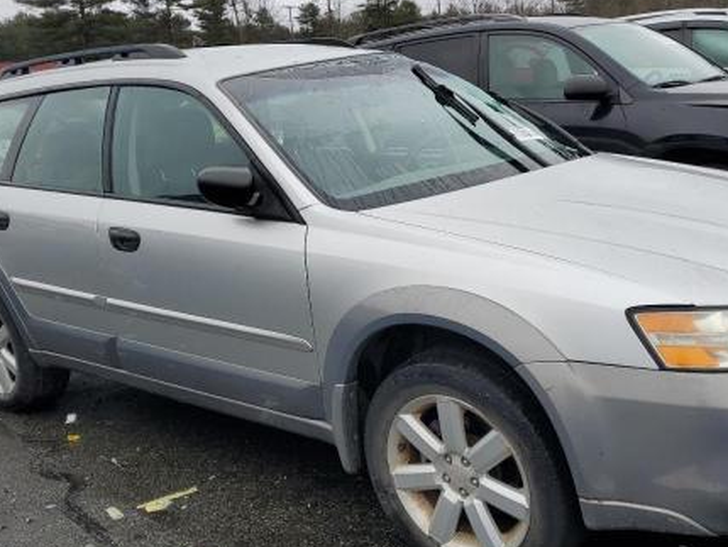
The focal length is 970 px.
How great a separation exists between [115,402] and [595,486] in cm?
320

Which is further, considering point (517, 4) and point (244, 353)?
point (517, 4)

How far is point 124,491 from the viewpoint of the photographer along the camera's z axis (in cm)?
396

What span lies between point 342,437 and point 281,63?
5.33 ft

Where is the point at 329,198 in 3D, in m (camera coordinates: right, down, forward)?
(-0.12, -0.25, 3.30)

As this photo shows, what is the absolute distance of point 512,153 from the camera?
3.84 metres

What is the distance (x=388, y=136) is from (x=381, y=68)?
58 cm

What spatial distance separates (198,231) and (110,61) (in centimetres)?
129

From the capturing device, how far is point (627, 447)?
2.48 metres

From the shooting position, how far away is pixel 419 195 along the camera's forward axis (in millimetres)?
3350

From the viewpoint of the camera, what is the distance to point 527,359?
2.60 meters

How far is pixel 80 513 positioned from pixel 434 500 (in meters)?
1.52

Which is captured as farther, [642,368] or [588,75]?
[588,75]

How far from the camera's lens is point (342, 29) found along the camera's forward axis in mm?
62511

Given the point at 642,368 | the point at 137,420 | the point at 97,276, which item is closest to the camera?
the point at 642,368

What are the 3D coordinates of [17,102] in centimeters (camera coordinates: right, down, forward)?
(-166, -82, 481)

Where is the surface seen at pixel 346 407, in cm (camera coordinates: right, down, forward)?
(-6, 44, 319)

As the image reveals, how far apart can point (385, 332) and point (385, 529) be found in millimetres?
800

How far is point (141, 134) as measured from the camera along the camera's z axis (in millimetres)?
4018

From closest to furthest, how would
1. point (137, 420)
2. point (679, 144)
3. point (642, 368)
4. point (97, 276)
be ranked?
point (642, 368)
point (97, 276)
point (137, 420)
point (679, 144)

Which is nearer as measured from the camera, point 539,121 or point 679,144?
point 539,121

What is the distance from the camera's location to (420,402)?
2939 mm

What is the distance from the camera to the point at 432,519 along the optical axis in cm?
298
